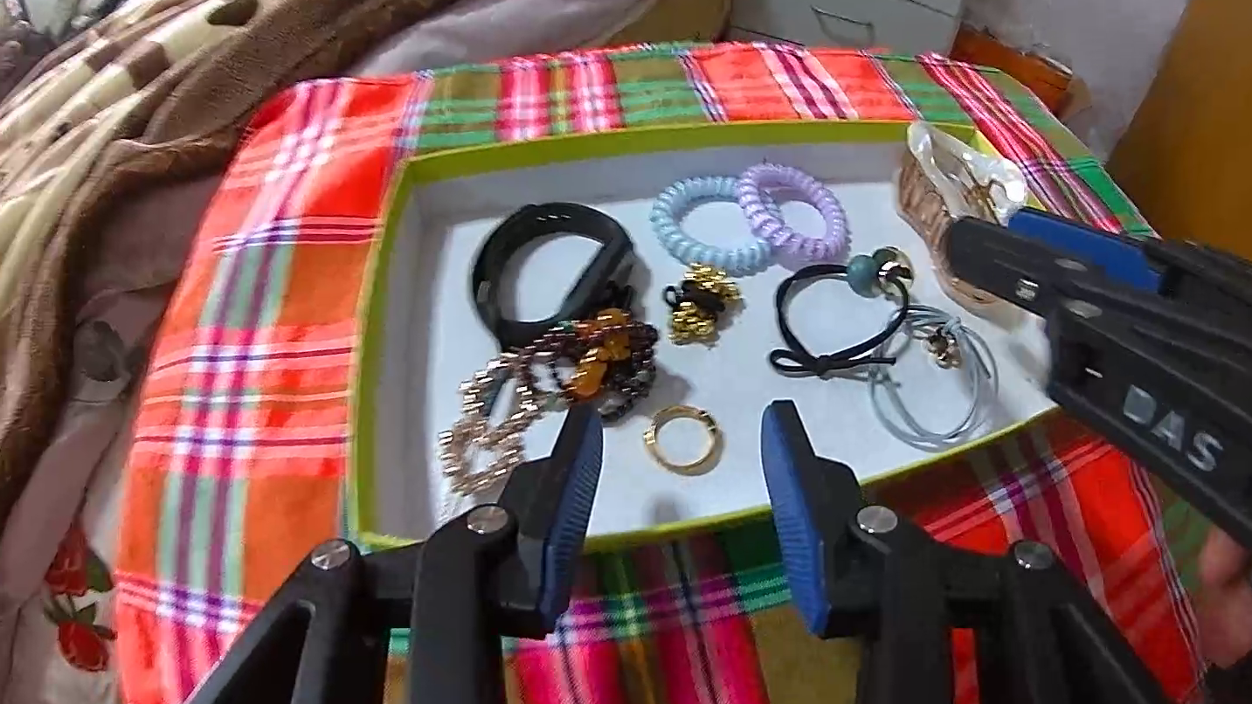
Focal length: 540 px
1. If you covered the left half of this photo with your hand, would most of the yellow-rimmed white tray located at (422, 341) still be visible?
no
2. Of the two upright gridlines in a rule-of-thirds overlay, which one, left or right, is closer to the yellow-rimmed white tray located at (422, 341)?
left
